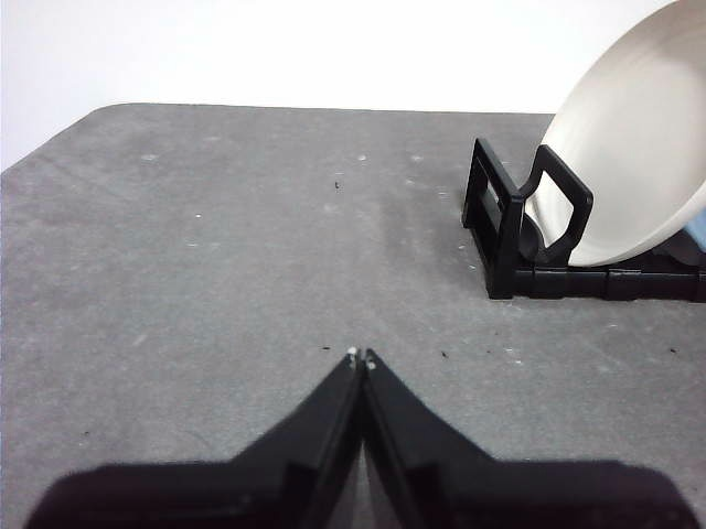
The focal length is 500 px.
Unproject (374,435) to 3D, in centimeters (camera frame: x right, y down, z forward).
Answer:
(0.3, 3.4, 10.1)

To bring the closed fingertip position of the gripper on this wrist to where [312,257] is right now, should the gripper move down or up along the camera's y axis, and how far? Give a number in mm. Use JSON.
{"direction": "up", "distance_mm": 33}

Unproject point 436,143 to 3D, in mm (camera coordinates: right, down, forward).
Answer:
(94, -154, 633)

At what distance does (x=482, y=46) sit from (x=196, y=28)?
0.40m

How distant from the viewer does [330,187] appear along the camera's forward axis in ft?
1.68

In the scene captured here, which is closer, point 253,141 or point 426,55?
point 253,141

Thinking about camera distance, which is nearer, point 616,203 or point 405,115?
point 616,203

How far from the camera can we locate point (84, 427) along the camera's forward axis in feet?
0.84

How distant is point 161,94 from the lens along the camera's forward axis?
0.74m

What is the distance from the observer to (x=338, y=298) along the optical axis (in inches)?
13.96

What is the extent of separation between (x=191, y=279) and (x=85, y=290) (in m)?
0.07

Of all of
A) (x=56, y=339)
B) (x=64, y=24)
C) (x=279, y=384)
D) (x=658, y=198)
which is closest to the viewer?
(x=279, y=384)

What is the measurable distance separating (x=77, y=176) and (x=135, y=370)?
309mm

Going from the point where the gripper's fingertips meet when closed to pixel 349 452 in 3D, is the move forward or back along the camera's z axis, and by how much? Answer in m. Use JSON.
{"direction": "back", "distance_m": 0.029}

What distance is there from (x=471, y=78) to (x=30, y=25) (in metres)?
0.62

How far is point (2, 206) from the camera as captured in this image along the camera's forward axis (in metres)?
0.45

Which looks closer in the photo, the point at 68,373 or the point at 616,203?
the point at 68,373

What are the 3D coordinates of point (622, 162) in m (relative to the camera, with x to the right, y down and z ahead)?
(0.199, -0.079, 0.385)

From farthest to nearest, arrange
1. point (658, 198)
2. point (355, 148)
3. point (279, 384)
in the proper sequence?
point (355, 148)
point (658, 198)
point (279, 384)

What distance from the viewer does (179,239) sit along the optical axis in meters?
0.41

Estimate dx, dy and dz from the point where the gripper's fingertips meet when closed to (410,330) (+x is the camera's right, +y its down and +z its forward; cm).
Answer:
(3.2, 1.6, 19.6)

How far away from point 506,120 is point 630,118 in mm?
347

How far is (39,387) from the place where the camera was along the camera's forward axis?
276 mm

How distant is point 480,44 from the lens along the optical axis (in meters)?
0.72

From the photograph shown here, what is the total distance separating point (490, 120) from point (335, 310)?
1.615 feet

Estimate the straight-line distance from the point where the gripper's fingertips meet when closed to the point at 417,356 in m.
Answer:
0.18

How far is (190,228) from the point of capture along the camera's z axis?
42.9cm
